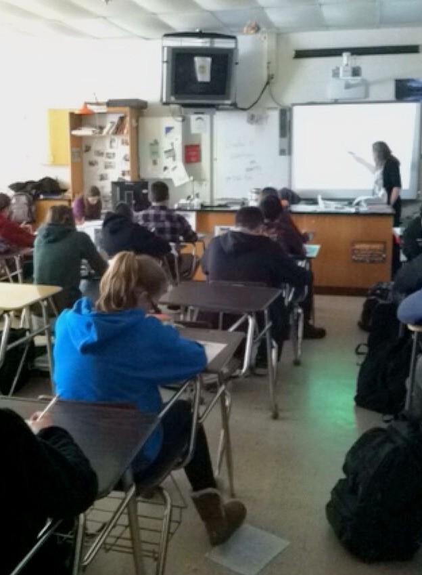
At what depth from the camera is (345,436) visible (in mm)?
3363

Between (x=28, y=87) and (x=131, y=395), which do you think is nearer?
(x=131, y=395)

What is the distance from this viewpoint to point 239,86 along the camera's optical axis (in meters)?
8.25

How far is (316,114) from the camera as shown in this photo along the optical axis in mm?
8047

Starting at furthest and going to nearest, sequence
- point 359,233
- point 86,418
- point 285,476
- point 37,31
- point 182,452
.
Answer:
point 37,31 → point 359,233 → point 285,476 → point 182,452 → point 86,418

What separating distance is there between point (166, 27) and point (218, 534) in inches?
256

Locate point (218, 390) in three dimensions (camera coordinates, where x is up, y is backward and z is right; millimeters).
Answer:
(-396, -2590, 30)

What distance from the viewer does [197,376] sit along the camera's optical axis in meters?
2.16

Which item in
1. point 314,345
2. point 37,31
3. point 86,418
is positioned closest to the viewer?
point 86,418

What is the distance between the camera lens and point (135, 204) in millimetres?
7012

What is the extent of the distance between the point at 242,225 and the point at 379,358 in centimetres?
107

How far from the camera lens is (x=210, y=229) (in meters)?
6.96

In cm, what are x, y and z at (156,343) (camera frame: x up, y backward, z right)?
(-16, -197, -16)

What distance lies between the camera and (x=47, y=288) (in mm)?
3641

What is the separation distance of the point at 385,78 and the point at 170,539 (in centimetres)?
672

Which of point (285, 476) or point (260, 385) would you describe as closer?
point (285, 476)

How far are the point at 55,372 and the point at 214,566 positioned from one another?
0.88m

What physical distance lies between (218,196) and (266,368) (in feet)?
14.9

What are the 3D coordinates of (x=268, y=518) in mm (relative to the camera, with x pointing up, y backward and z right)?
(-899, -2621, 223)

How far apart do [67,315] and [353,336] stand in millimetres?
3496

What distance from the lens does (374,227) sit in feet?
21.0

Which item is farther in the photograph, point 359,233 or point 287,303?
point 359,233

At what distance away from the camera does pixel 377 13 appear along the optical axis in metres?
6.92
